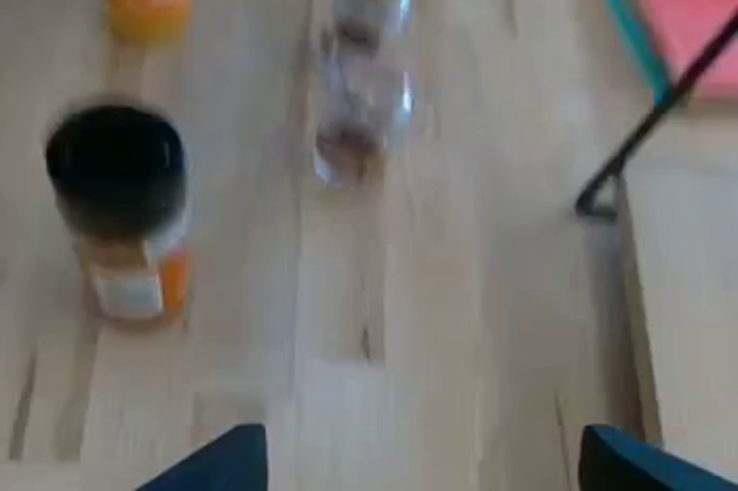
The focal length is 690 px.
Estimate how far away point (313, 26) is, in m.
0.398
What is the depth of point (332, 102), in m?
0.330
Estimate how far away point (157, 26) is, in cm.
35.7
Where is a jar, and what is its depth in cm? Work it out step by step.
Position in the image: (112, 150)
Endpoints: (66, 219), (188, 210)
Size in the image = √((188 − 66)² + (219 − 210)²) = 122 px
Actual size ≈ 4.0 cm
Depth = focal length × actual size / size in the image = 690 × 4.0 / 122 = 22.6 cm
